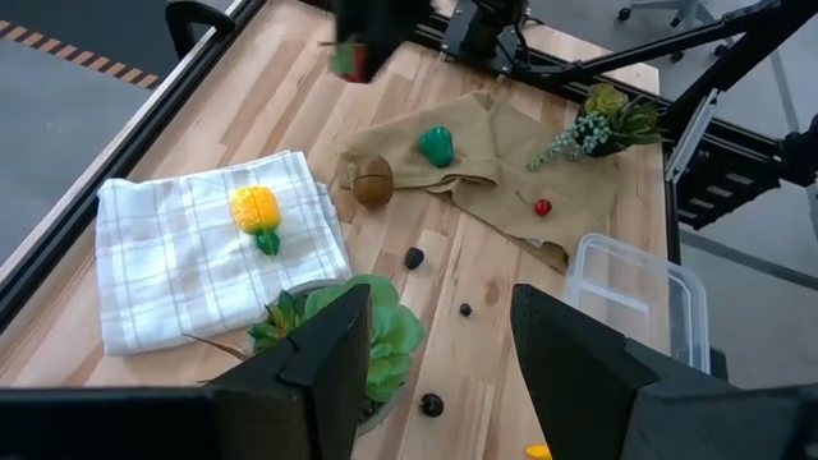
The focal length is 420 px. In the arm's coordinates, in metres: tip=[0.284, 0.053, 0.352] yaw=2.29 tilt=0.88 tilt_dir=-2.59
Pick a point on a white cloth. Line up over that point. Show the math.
White cloth: at (188, 280)
Where the gripper would land: (354, 426)
Gap right in the picture ~ -0.185 m
Gap up in the picture ~ 0.136 m
Picture right, in the arm's axes = (cos(yaw), sin(yaw)) = (cos(2.29), sin(2.29)) = (-0.659, 0.752)
Picture up, in the arm's axes = (-sin(yaw), cos(yaw)) = (-0.752, -0.659)
Move = gap right * picture right + gap up * picture up = -0.185 * (-0.659, 0.752) + 0.136 * (-0.752, -0.659) = (0.020, -0.229) m
Target = tip + move = (0.284, 0.053) + (0.020, -0.229) = (0.304, -0.176) m
Length of the move = sqrt(0.020**2 + (-0.229)**2) = 0.230 m
Lined up to begin with (within 0.02 m)? 0.230 >= 0.02, so no
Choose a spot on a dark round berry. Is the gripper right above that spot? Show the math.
Dark round berry: at (430, 401)
Where the gripper would land: (354, 426)
Gap right in the picture ~ 0.078 m
Gap up in the picture ~ 0.024 m
Picture right, in the arm's axes = (cos(yaw), sin(yaw)) = (cos(2.29), sin(2.29)) = (-0.659, 0.752)
Picture up, in the arm's axes = (-sin(yaw), cos(yaw)) = (-0.752, -0.659)
Move = gap right * picture right + gap up * picture up = 0.078 * (-0.659, 0.752) + 0.024 * (-0.752, -0.659) = (-0.069, 0.043) m
Target = tip + move = (0.284, 0.053) + (-0.069, 0.043) = (0.215, 0.096) m
Length of the move = sqrt((-0.069)**2 + 0.043**2) = 0.081 m
Lined up (within 0.02 m)? 0.081 >= 0.02, so no
